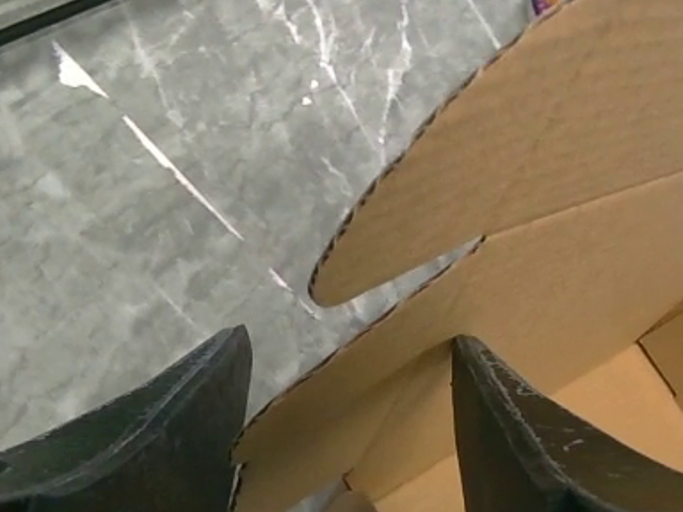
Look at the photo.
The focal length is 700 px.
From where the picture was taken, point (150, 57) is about 0.274 metres away.
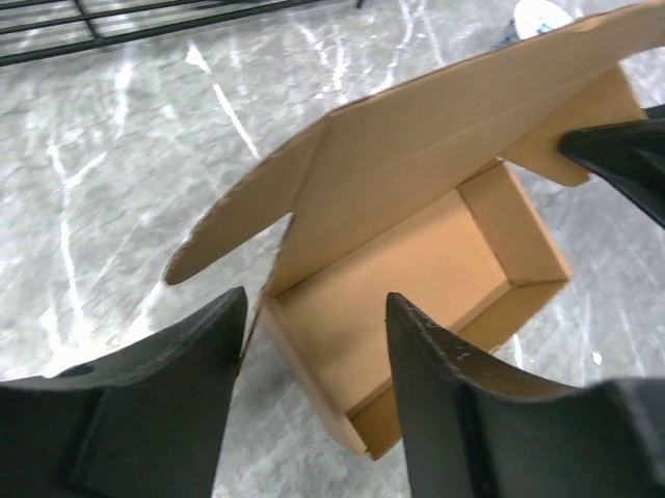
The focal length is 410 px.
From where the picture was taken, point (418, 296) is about 0.285 metres away.
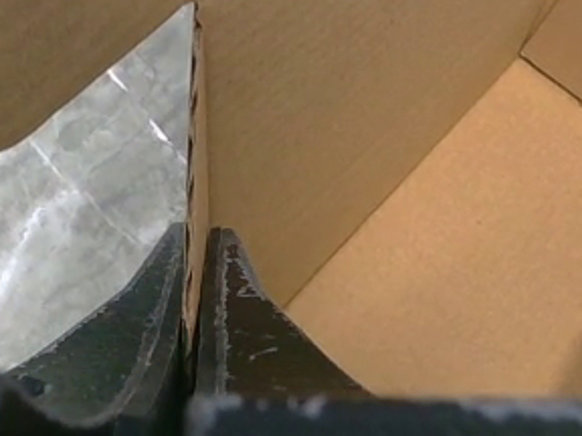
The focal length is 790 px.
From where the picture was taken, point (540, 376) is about 0.248 metres away.
